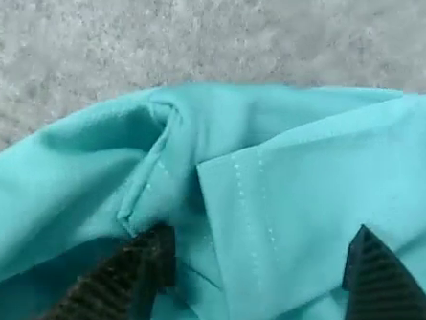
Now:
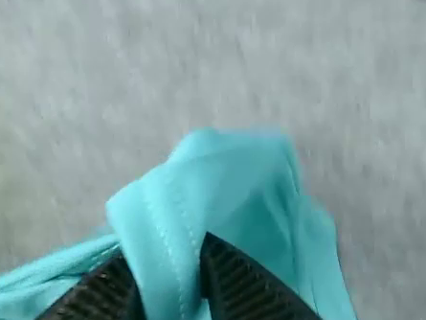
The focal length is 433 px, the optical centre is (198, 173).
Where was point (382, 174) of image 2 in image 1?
out of view
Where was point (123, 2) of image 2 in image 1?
out of view
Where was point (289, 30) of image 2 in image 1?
out of view
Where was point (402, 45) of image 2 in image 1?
out of view
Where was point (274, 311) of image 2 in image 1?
on the gripper
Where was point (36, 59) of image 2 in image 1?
out of view
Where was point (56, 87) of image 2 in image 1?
out of view
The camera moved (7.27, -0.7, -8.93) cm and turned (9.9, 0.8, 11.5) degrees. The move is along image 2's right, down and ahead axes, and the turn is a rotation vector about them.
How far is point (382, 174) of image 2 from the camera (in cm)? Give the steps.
In image 1: out of view, so can't triangulate
Depth by eye ~ 22.9 cm
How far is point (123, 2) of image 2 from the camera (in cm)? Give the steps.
In image 1: out of view, so can't triangulate
Depth by eye ~ 27.0 cm
